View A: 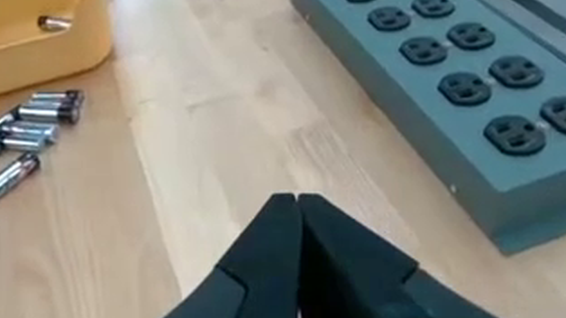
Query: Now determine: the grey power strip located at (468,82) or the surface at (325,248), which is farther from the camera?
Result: The grey power strip located at (468,82).
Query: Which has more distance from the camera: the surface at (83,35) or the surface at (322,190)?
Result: The surface at (83,35).
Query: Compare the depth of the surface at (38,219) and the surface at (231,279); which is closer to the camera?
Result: The surface at (231,279).
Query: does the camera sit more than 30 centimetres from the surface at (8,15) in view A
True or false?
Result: True.
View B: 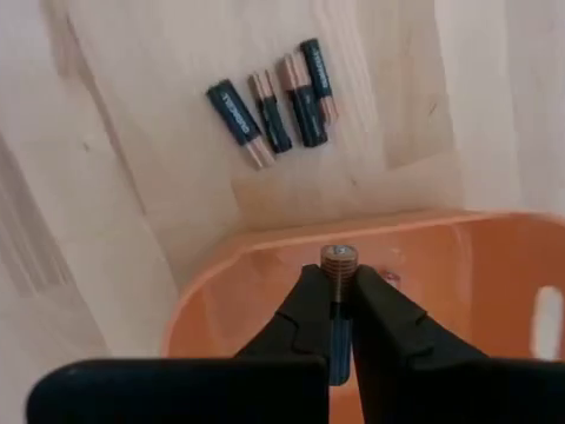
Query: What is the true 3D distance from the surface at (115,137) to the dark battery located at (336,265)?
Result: 15.1 centimetres.
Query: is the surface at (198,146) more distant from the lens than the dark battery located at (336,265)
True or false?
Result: True.
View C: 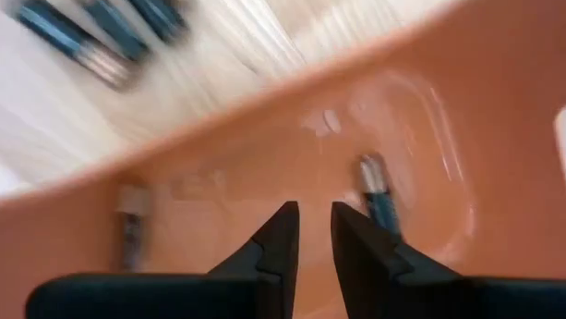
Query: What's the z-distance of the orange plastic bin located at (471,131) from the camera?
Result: 14.3 centimetres.
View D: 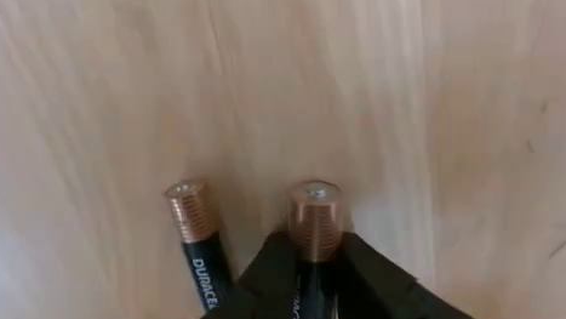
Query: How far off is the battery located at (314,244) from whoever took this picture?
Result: 9.2 centimetres.
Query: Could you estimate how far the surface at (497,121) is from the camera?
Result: 9.1 centimetres.
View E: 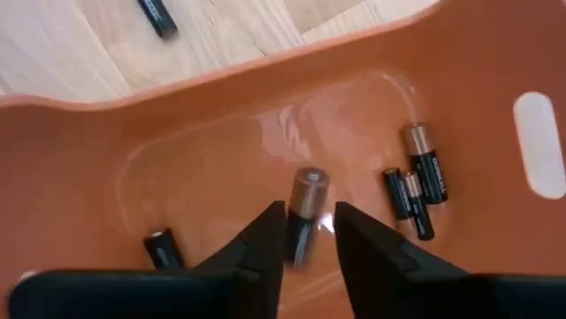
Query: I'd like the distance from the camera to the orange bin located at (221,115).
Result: 15.7 centimetres.
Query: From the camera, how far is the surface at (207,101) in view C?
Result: 14.6 centimetres.
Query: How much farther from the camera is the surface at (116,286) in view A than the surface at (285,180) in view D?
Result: 25.1 centimetres.
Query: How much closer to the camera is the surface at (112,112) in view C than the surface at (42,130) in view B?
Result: 4.7 centimetres.
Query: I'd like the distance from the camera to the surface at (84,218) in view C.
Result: 13.5 centimetres.
